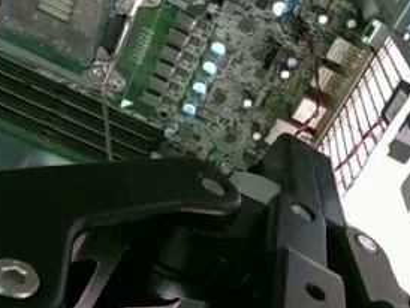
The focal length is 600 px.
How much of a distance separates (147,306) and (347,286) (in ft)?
0.128

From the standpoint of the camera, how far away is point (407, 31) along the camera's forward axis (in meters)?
0.223

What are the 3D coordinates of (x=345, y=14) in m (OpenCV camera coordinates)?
(0.078, -0.077, 0.331)

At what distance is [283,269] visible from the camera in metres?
0.095

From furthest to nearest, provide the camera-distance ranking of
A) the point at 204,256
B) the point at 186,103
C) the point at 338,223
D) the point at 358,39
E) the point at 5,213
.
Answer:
the point at 186,103 > the point at 358,39 > the point at 338,223 > the point at 204,256 > the point at 5,213

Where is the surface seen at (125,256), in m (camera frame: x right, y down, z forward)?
(-0.014, 0.019, 0.108)

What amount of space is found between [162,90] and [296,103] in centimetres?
8.0

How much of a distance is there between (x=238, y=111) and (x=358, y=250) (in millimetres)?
248

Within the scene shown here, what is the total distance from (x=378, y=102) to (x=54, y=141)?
0.705 feet

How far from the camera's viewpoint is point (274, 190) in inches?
5.38

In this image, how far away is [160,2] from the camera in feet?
1.117

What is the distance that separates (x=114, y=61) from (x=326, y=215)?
24.6cm

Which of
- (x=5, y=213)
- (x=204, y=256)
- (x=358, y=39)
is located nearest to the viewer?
(x=5, y=213)

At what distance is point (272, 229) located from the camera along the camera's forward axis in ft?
0.367

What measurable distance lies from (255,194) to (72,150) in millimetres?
271

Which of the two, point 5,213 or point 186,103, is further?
point 186,103

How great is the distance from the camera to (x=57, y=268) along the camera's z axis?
0.081 m

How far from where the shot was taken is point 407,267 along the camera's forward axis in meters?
0.427

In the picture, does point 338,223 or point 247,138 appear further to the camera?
point 247,138

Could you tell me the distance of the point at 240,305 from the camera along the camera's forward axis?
102mm

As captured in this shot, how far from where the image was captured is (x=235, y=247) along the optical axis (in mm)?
109

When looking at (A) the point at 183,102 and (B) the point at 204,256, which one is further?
(A) the point at 183,102

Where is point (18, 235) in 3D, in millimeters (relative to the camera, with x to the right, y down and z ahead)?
(-26, 11, 84)
